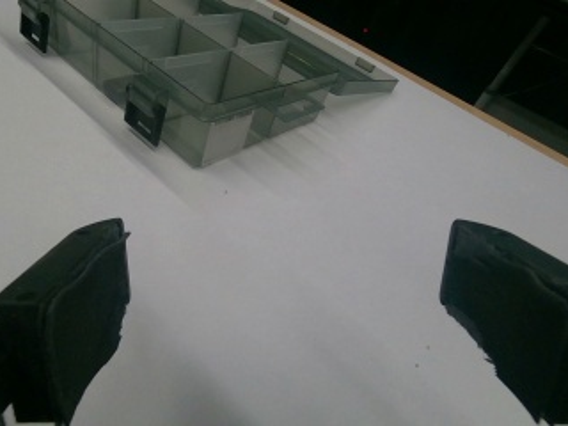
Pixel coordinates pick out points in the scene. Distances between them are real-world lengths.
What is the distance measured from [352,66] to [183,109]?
265 millimetres

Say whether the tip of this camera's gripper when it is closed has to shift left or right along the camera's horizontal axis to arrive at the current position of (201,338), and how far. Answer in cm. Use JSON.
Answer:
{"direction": "left", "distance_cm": 3.1}

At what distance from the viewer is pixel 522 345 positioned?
0.075 m

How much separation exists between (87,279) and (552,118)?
192.9 centimetres

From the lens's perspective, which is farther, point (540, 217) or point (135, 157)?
point (540, 217)

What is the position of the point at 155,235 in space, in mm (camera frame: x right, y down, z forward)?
(-59, 10, 172)

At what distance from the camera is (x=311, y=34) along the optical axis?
42.7 centimetres

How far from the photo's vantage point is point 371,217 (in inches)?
9.26

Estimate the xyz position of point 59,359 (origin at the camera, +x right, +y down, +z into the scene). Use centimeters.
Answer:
(-3.7, 2.4, 6.0)

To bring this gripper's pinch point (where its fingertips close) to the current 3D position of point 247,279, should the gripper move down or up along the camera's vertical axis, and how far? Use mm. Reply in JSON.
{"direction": "down", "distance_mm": 23}

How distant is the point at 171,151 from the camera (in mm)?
217

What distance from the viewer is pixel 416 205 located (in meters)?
0.261

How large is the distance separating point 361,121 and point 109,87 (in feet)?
0.648

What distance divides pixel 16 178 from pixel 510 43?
1.796 meters

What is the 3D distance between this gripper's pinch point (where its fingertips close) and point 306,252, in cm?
8.6

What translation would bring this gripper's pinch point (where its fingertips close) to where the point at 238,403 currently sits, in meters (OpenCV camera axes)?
(-0.015, 0.060, 0.020)

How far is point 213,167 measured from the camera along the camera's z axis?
0.721ft

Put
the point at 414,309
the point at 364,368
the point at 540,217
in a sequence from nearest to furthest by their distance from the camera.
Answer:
the point at 364,368, the point at 414,309, the point at 540,217

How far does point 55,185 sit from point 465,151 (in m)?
0.323

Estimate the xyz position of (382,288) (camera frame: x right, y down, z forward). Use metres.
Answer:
(0.048, 0.037, 0.197)

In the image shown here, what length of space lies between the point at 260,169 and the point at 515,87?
171.4 centimetres

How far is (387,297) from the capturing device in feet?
0.636

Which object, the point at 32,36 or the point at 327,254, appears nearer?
the point at 327,254

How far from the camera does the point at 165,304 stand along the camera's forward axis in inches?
5.90

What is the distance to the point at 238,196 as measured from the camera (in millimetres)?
210

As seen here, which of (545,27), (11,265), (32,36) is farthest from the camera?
(545,27)

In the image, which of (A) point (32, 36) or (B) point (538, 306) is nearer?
(B) point (538, 306)
